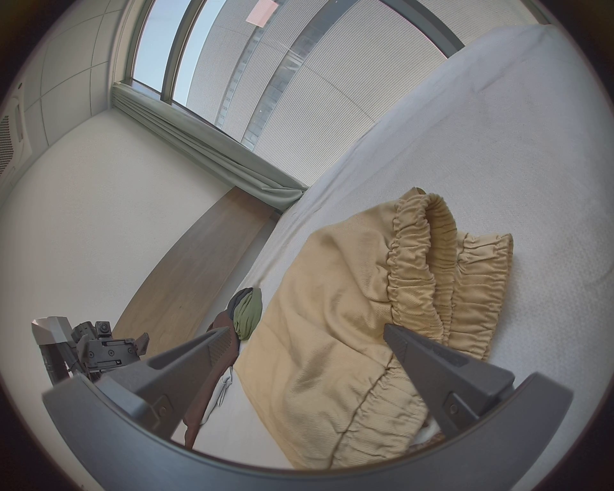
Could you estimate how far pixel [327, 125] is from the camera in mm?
914 mm

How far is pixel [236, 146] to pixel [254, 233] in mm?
638 mm

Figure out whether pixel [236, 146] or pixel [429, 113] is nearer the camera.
pixel [429, 113]

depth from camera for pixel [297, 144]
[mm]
1037 mm

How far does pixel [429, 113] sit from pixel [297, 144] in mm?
962 mm

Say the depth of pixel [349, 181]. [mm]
410 mm

